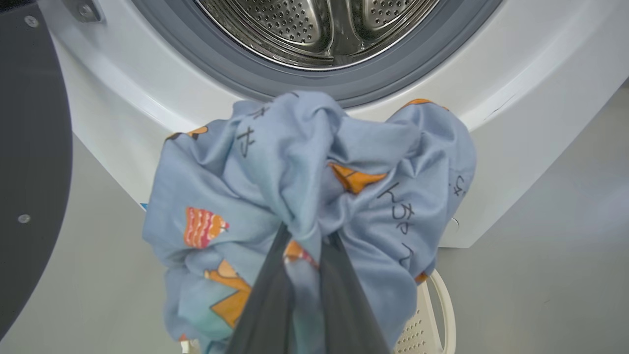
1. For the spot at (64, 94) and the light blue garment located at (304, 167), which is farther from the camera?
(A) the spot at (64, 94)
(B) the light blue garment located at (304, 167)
(A)
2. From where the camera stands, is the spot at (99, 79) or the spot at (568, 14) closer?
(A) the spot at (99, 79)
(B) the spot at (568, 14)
(B)
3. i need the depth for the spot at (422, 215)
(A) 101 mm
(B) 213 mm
(A)
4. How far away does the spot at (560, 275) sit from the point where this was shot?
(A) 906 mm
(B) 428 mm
(B)
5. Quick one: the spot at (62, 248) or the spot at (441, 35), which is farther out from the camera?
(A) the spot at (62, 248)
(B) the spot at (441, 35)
(A)
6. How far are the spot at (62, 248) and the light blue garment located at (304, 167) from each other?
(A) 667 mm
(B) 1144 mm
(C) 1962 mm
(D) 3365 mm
(A)
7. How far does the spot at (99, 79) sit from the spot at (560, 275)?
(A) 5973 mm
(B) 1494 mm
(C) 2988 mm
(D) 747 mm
(D)
